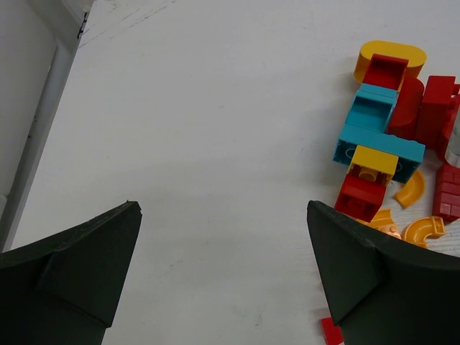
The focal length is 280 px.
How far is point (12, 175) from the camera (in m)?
0.432
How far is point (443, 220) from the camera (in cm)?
24.0
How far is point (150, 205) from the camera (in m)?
0.307
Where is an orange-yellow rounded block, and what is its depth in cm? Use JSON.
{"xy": [414, 54], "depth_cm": 27.9}
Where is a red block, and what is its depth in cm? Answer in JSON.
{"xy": [360, 200], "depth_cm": 22.1}
